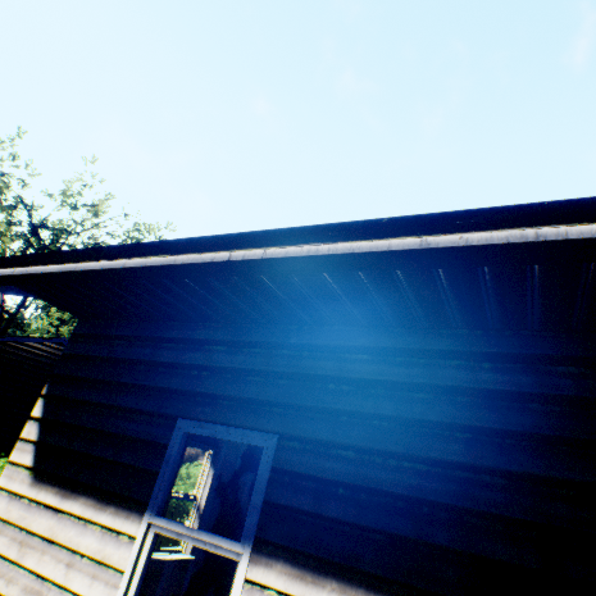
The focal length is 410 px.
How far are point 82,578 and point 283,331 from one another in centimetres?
250

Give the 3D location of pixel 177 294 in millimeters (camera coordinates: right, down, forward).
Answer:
(-1032, -35, 3602)

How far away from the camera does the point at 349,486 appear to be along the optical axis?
2.77 metres

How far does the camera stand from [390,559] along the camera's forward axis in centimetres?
247

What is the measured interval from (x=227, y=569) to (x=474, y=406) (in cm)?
641

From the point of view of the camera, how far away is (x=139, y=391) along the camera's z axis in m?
4.08

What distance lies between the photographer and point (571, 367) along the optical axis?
248 cm

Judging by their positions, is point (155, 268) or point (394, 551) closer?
point (394, 551)

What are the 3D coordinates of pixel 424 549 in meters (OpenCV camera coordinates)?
(0.75, 1.47, 2.41)

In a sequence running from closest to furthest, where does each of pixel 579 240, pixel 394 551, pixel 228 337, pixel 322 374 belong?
pixel 579 240 → pixel 394 551 → pixel 322 374 → pixel 228 337

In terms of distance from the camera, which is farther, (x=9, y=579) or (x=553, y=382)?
(x=9, y=579)

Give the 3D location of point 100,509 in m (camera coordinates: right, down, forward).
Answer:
(-1.67, 1.80, 3.63)

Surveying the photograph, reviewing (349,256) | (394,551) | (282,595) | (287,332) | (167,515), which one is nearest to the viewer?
(349,256)

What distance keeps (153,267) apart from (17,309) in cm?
4016

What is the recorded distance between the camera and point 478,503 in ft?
7.84

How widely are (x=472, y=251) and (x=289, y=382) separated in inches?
77.0

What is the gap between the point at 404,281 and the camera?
2.51 meters

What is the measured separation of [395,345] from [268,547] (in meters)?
1.65

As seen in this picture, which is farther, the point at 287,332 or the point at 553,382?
the point at 287,332

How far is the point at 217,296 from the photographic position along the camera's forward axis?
345 cm

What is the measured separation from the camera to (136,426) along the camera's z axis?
3.89m

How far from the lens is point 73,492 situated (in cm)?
385

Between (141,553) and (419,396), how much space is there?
2.47m
